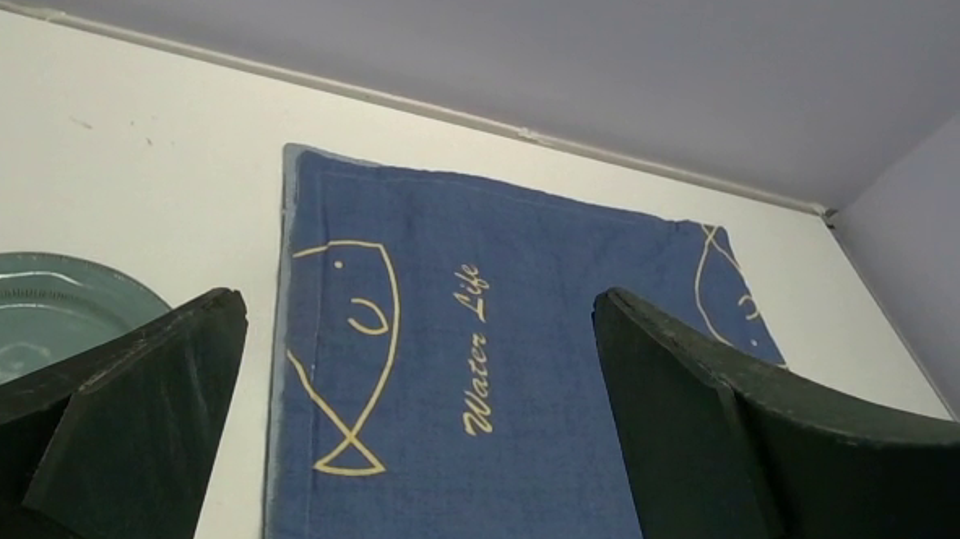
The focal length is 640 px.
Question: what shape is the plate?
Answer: it looks round, though only part of it is in view.

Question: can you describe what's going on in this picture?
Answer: a blue cloth with yellow fish outlines and some lettering is laid out on a white surface, with part of a green plate off to the left. two dark gripper fingers reach in from the bottom corners. there are plain greyish-purple walls behind it all.

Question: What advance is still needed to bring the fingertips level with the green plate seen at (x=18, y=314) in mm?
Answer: 132 mm.

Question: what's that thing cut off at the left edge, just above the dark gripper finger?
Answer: a green plate

